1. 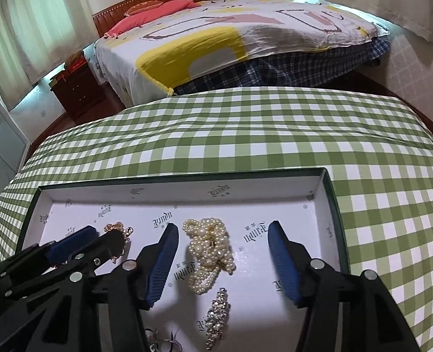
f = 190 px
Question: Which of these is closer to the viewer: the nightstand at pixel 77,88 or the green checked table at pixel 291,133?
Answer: the green checked table

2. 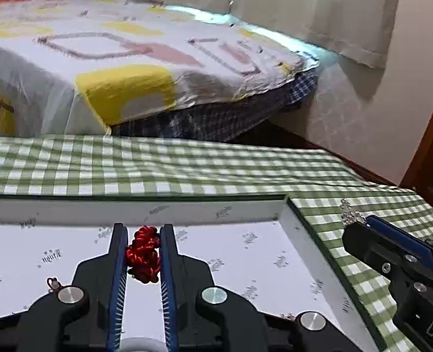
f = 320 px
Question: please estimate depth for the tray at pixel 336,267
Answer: 28.8 centimetres

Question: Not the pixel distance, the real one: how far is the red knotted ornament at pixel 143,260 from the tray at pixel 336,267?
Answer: 23.5 centimetres

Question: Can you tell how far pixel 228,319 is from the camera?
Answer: 7.0 centimetres

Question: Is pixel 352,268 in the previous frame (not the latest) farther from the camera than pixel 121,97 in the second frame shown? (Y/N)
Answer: N

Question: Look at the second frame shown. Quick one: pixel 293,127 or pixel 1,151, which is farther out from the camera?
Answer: pixel 293,127

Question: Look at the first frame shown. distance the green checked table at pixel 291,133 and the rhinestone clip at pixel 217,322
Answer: 18.5 centimetres

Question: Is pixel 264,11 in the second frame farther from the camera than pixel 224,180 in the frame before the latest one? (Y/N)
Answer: Y

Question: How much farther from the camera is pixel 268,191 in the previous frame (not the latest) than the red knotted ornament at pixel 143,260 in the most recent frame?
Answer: 2.5 centimetres

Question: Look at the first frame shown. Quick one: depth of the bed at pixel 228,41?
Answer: 31.6 centimetres

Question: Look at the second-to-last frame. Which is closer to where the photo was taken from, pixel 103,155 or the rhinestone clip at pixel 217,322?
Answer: the rhinestone clip at pixel 217,322

